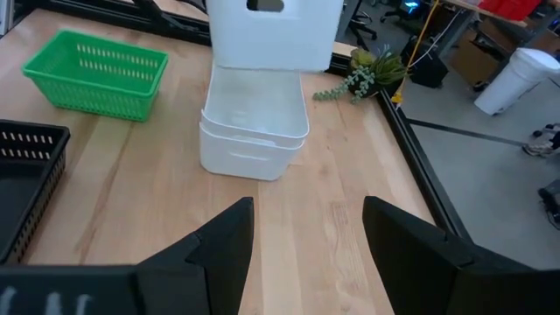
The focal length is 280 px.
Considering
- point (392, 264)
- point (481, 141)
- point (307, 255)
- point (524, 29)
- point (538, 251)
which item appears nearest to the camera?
point (392, 264)

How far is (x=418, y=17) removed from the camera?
346.1cm

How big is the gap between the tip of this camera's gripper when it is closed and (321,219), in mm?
301

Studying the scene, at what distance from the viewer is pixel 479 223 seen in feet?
5.327

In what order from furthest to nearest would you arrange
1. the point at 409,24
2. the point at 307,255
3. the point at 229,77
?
the point at 409,24 > the point at 229,77 > the point at 307,255

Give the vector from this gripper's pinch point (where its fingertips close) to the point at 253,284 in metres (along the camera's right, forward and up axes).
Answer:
(-0.042, 0.206, -0.122)

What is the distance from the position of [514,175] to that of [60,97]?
8.661 ft

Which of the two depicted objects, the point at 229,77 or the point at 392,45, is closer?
the point at 229,77

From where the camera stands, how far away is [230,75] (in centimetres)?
45.8

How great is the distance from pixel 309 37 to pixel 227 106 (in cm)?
22.6

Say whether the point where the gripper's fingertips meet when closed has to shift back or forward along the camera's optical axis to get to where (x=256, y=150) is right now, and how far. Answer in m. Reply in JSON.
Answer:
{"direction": "forward", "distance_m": 0.248}

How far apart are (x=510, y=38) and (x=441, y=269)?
351.4cm

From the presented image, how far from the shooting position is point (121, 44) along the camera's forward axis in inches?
16.86

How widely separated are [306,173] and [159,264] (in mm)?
394

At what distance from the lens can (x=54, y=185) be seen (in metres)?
0.309

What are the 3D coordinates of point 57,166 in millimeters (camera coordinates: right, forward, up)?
(-240, 300, -8)

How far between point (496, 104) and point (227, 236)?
3.209m

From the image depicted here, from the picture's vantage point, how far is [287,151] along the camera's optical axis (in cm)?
36.0

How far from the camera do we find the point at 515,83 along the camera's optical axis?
2374mm

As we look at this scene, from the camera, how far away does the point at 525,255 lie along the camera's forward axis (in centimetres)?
156.2

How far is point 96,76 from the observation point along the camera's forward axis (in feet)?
1.472

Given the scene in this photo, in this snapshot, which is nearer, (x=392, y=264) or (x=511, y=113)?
(x=392, y=264)

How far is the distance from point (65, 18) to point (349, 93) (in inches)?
22.82

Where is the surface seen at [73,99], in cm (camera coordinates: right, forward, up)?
(-27.8, 37.6, 8.0)

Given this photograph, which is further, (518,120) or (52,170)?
(518,120)

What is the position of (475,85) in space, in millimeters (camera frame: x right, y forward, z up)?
(1980, 2856, 748)

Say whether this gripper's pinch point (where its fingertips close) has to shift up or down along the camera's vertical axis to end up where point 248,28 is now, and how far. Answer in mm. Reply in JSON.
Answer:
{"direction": "up", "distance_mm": 145}
